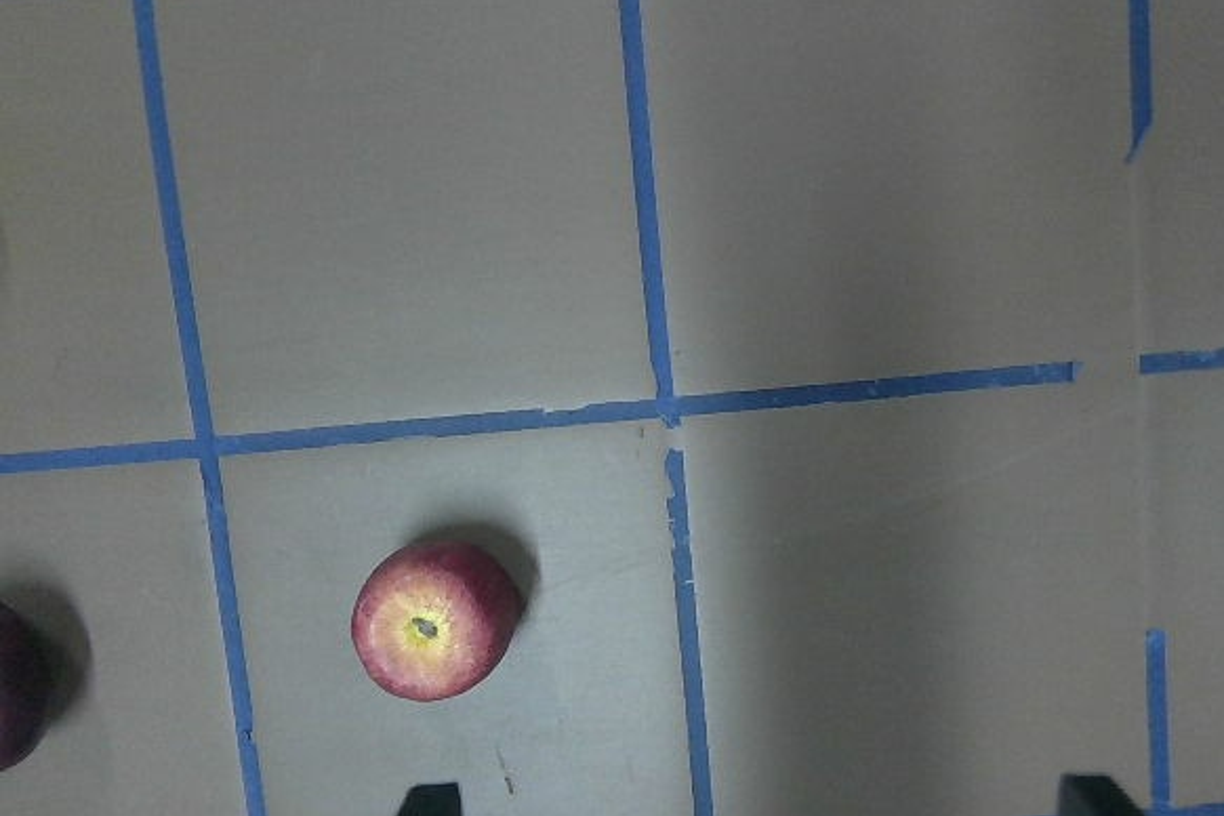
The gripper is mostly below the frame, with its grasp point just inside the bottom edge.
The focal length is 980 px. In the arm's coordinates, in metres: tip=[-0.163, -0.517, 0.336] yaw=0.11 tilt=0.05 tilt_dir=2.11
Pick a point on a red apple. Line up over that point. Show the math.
Red apple: pixel (434, 619)
Going straight down, the gripper lands at: (721, 513)
Gap right in the image: about -0.133 m
Gap up in the image: about -0.040 m
Image right, in the arm's axes = (cos(yaw), sin(yaw)) = (cos(0.11), sin(0.11)) = (0.994, 0.110)
Image up, in the arm's axes = (-sin(yaw), cos(yaw)) = (-0.110, 0.994)
Move = gap right * image right + gap up * image up = -0.133 * (0.994, 0.110) + (-0.040) * (-0.110, 0.994) = (-0.128, -0.054) m
Goal = tip + move = (-0.163, -0.517) + (-0.128, -0.054) = (-0.291, -0.571) m
Distance to move = sqrt((-0.128)^2 + (-0.054)^2) = 0.139 m
Lined up before the move (within 0.02 m)? 0.139 >= 0.02, so no
